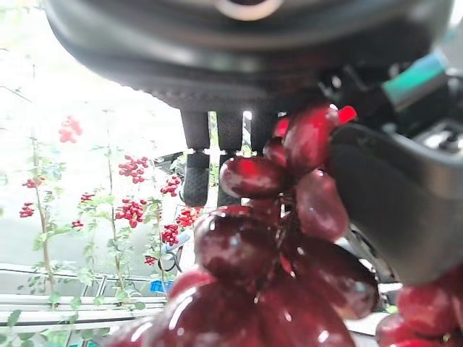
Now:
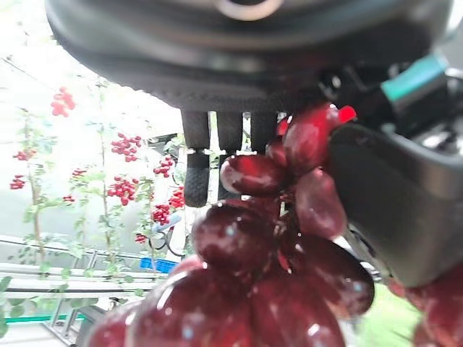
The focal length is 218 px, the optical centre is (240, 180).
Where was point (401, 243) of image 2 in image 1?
on the gripper
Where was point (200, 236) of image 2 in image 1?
moved
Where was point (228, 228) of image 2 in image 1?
moved
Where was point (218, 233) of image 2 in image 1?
moved
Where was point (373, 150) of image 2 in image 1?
on the gripper
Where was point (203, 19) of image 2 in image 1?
on the gripper
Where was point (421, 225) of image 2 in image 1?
on the gripper
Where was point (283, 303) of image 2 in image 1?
moved
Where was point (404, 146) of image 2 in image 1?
on the gripper
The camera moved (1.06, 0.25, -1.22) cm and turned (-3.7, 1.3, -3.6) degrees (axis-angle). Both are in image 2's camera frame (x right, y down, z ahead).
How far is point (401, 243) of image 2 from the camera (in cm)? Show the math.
Same point in image 1: it moves with the camera, so can't triangulate
Depth ≈ 6.1 cm
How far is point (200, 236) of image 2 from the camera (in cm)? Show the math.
Same point in image 1: it moved, so can't triangulate
Depth ≈ 7.4 cm
